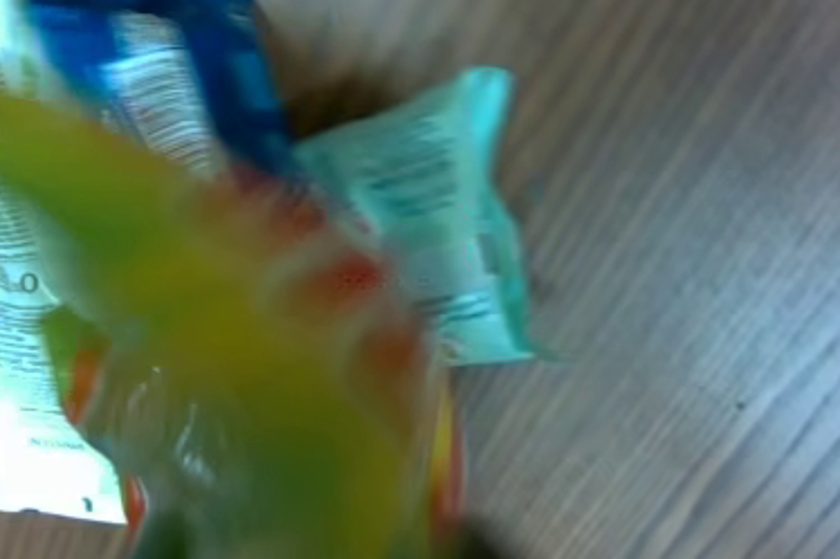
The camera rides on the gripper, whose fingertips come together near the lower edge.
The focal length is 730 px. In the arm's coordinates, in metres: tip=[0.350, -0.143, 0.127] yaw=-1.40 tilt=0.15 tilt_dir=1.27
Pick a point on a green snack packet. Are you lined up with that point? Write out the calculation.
Green snack packet: at (400, 167)
Where the gripper would land: (376, 281)
Offset right in the picture ≈ 0.005 m
Offset up in the picture ≈ 0.029 m
Picture right, in the arm's axes = (cos(yaw), sin(yaw)) = (cos(-1.40), sin(-1.40)) = (0.170, -0.985)
Picture up, in the arm's axes = (-sin(yaw), cos(yaw)) = (0.985, 0.170)
Move = offset right * picture right + offset up * picture up = 0.005 * (0.170, -0.985) + 0.029 * (0.985, 0.170) = (0.029, 0.000) m
New position = tip + move = (0.350, -0.143) + (0.029, 0.000) = (0.379, -0.143) m
Distance to move = sqrt(0.029^2 + 0.000^2) = 0.029 m
Lined up (within 0.02 m)? 0.029 >= 0.02, so no
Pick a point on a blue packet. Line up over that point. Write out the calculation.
Blue packet: at (151, 41)
Where the gripper would land: (376, 281)
Offset right in the picture ≈ -0.055 m
Offset up in the picture ≈ 0.059 m
Picture right, in the arm's axes = (cos(yaw), sin(yaw)) = (cos(-1.40), sin(-1.40)) = (0.170, -0.985)
Picture up, in the arm's axes = (-sin(yaw), cos(yaw)) = (0.985, 0.170)
Move = offset right * picture right + offset up * picture up = -0.055 * (0.170, -0.985) + 0.059 * (0.985, 0.170) = (0.049, 0.064) m
New position = tip + move = (0.350, -0.143) + (0.049, 0.064) = (0.399, -0.079) m
Distance to move = sqrt(0.049^2 + 0.064^2) = 0.081 m
Lined up before the move (within 0.02 m)? 0.081 >= 0.02, so no
